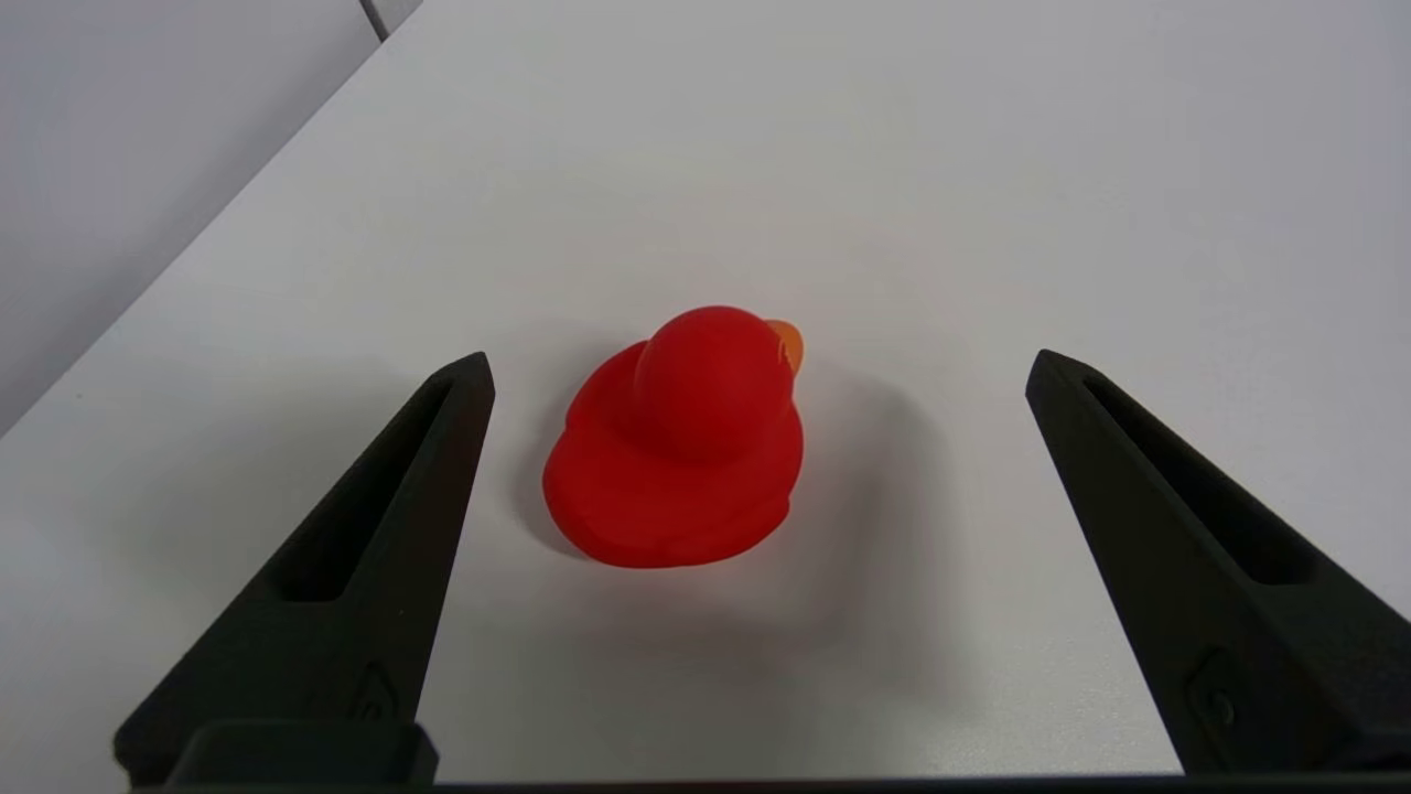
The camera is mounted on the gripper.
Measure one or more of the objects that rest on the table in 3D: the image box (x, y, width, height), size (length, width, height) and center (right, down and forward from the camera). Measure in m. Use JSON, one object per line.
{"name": "red rubber duck", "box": [543, 307, 260, 261], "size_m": [0.045, 0.039, 0.041], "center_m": [-0.005, 0.011, 0.130]}

